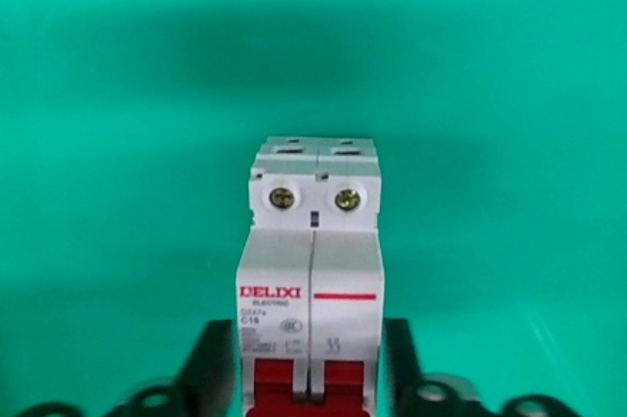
Lateral offset, tool tip to the green tray located at (56, 86)? Tell me briefly. Answer: 8 centimeters to the left, approximately.
sideways and vertical correction to aim the gripper at the breaker located at (310, 273)? Answer in a sentence. Answer: Go 0 centimeters to the right and 3 centimeters up.
Would the hand remain short of the green tray located at (56, 86) following a 4 centimeters forward move along its axis? (yes/no) Answer: no
What vertical jog, in the end effector's frame, puts the fingertips in line with the green tray located at (56, 86)? Answer in a sentence. Answer: Offset is 8 centimeters up.
